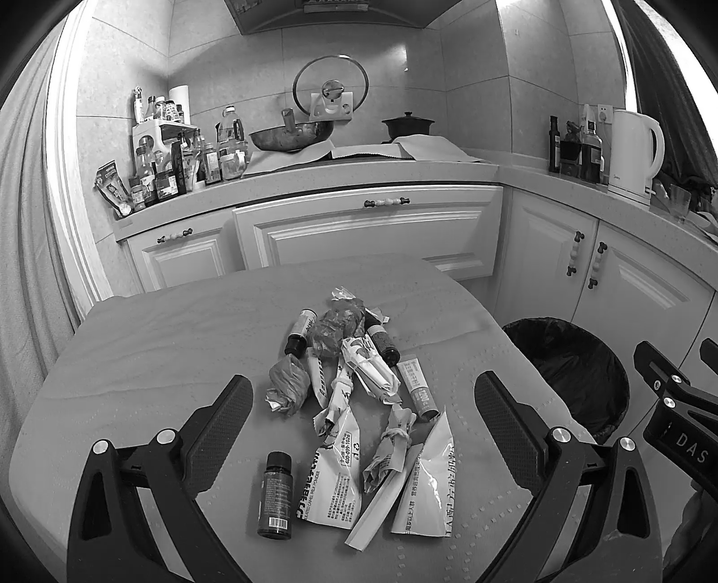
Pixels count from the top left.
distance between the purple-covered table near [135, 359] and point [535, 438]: 45.1cm
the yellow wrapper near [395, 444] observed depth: 18.4cm
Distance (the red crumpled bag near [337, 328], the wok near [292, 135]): 73.2cm
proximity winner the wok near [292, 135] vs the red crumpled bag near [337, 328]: The red crumpled bag
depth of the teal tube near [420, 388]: 23.8cm
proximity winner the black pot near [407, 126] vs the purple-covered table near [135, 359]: The purple-covered table
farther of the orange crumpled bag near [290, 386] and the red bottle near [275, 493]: The orange crumpled bag
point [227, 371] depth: 28.5cm
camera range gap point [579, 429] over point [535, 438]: 11.1cm
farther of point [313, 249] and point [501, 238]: Point [501, 238]
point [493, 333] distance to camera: 30.9cm
